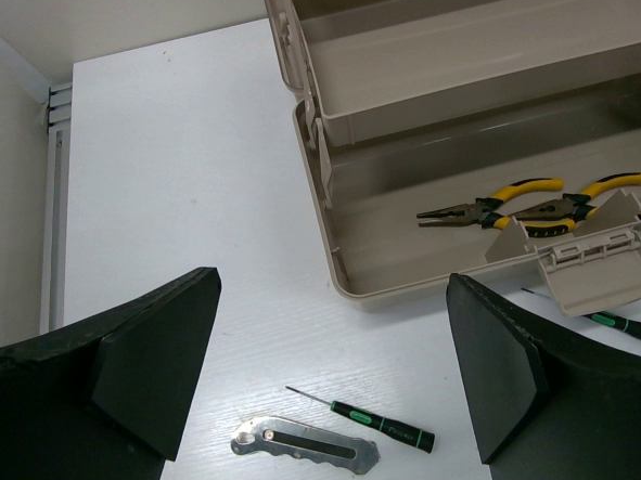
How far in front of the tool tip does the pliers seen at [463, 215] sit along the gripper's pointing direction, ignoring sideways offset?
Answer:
22.9 cm
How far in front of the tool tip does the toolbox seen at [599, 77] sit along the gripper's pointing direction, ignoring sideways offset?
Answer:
27.0 cm
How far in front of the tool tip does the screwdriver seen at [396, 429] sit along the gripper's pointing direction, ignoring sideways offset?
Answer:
2.3 cm
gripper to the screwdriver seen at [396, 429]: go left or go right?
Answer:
Right
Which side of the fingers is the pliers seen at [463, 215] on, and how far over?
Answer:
Right 13.1 cm
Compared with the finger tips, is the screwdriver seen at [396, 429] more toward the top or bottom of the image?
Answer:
Bottom
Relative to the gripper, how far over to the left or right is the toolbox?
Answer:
Right 23.1 cm
